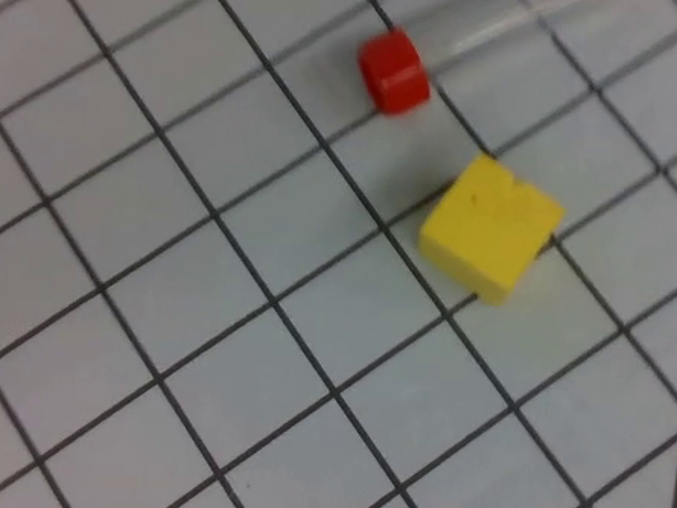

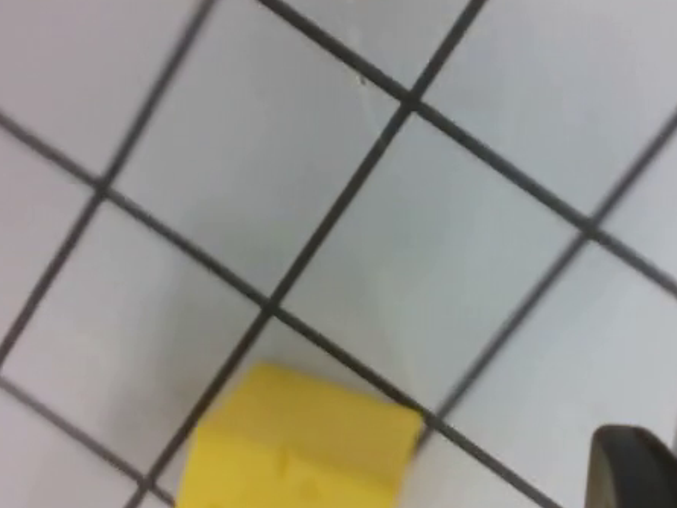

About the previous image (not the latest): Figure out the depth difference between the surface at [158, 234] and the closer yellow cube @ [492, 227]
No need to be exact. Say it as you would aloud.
forty-seven millimetres
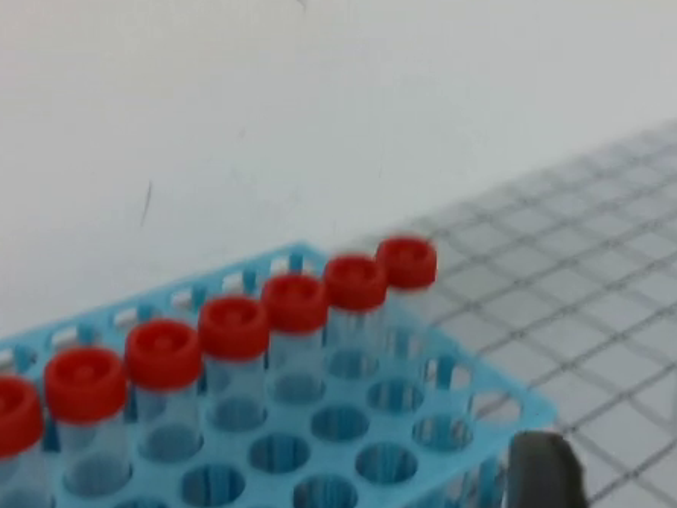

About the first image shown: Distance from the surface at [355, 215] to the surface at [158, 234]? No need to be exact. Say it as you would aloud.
seventy-two millimetres
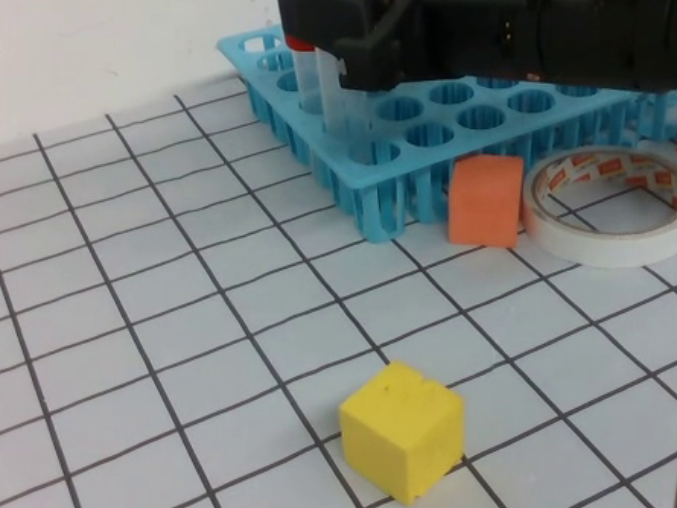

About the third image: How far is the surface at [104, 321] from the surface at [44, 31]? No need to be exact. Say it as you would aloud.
one hundred fifty millimetres
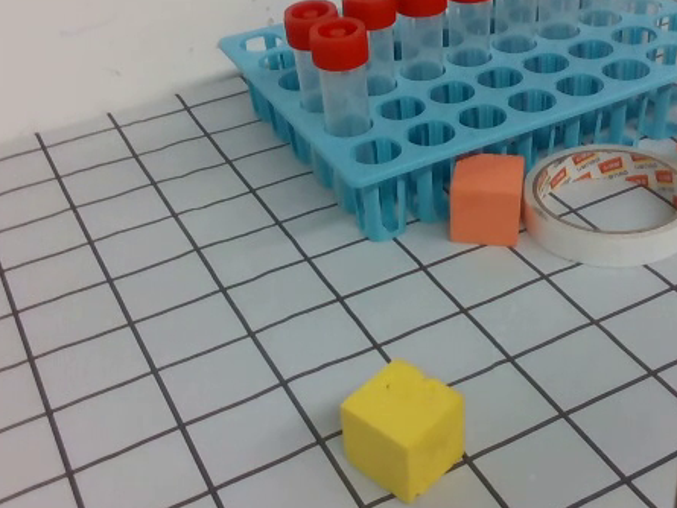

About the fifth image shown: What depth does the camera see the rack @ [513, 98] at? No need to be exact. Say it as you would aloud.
five hundred twenty-one millimetres
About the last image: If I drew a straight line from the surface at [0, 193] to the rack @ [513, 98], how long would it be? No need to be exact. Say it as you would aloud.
three hundred nine millimetres
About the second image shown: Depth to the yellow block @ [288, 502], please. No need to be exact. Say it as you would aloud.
one hundred sixty millimetres
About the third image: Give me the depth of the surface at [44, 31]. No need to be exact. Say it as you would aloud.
four hundred seventy-eight millimetres
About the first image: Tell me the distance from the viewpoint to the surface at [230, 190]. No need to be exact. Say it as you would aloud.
three hundred forty-eight millimetres
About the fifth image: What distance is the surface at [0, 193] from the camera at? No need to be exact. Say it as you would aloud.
five hundred seventy-two millimetres
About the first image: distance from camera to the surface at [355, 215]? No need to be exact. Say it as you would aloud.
three hundred forty-one millimetres
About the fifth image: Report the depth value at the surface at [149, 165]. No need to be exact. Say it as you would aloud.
five hundred eighty-seven millimetres
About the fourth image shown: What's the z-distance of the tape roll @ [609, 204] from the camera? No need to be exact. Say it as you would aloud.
five hundred fifteen millimetres
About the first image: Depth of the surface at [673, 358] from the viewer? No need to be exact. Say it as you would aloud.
three hundred sixteen millimetres
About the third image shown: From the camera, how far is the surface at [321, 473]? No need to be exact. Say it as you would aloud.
three hundred ninety millimetres
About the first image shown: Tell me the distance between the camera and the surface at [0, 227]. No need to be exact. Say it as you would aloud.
three hundred fifty-two millimetres
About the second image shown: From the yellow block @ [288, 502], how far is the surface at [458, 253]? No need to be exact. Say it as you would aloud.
fifty-eight millimetres
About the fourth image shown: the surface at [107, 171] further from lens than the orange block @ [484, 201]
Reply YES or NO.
YES
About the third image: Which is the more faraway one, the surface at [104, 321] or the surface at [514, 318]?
the surface at [514, 318]
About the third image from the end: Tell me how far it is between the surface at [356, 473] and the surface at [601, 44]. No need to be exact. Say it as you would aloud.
five hundred sixty-five millimetres
